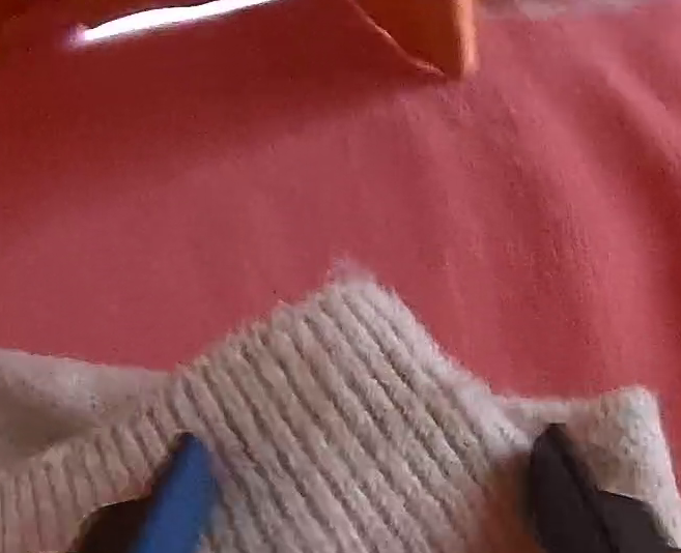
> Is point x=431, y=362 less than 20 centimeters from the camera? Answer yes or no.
Yes
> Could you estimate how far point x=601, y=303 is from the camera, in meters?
0.144 meters.
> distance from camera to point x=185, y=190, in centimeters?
Approximately 20.1 centimeters.
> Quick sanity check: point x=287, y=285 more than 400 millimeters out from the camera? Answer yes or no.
No
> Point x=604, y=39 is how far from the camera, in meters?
About 0.204 meters.
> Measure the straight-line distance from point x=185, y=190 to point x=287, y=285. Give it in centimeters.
Roughly 5.7 centimeters in a straight line.
